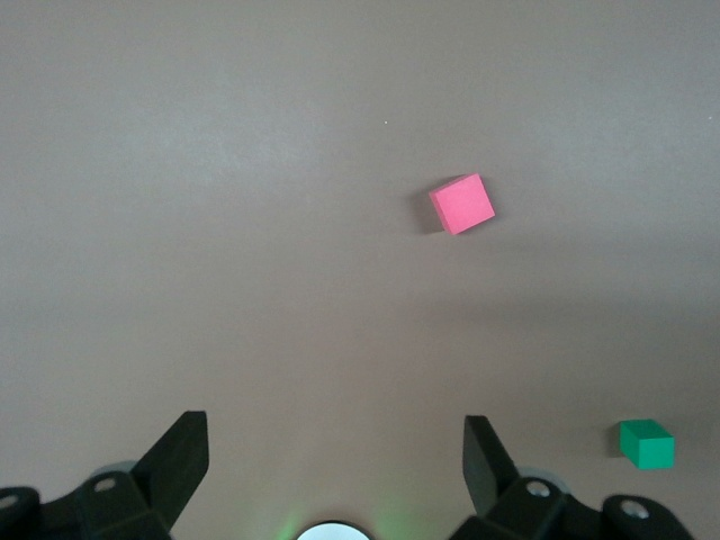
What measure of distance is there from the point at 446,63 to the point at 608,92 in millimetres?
220

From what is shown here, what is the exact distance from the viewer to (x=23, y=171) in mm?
619

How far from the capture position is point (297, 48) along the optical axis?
0.577m

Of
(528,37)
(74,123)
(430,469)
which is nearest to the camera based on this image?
(528,37)

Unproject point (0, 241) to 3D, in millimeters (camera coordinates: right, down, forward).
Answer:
(-537, -50, 640)

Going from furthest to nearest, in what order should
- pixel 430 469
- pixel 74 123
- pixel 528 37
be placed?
pixel 430 469
pixel 74 123
pixel 528 37

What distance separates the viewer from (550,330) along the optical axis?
0.645m

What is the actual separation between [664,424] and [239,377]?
66.4 centimetres

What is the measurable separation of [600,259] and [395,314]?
304 millimetres

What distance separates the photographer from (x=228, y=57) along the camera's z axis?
0.581 meters

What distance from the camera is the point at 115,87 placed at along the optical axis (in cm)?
59.3

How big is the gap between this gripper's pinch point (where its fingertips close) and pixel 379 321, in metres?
0.486

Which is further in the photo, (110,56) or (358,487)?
(358,487)

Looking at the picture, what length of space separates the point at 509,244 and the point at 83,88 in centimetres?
63.0

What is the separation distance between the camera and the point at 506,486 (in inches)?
4.45

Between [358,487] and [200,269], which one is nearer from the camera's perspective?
[200,269]

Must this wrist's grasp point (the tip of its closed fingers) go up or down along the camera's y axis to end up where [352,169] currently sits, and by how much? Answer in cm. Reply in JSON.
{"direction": "up", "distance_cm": 20.9}

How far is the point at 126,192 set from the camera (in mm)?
621

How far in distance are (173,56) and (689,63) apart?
68.3 centimetres

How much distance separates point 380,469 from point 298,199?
0.443 metres

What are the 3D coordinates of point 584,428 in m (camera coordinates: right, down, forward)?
(0.345, 0.239, 0.675)

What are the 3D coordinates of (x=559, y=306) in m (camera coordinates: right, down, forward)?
(0.288, 0.047, 0.637)

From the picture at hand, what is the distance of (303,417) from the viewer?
683 millimetres

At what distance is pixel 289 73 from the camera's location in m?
0.583

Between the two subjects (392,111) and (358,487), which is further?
(358,487)

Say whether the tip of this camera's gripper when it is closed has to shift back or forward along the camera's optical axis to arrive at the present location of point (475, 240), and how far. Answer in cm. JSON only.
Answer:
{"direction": "forward", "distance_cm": 45.7}

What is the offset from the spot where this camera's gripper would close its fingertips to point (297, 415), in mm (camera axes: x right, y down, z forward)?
(-93, 159, 519)
